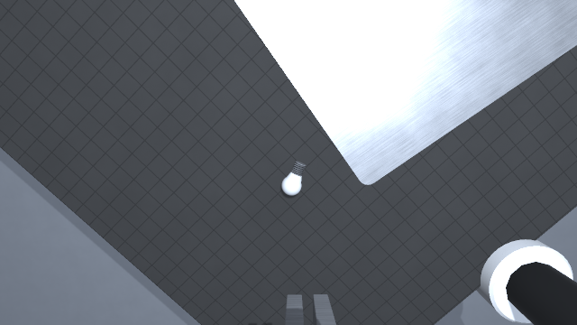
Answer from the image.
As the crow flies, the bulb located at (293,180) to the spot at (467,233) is 20.1 cm.
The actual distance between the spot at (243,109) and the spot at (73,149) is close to 18.0 cm.
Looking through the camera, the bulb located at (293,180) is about 36.1 cm away.
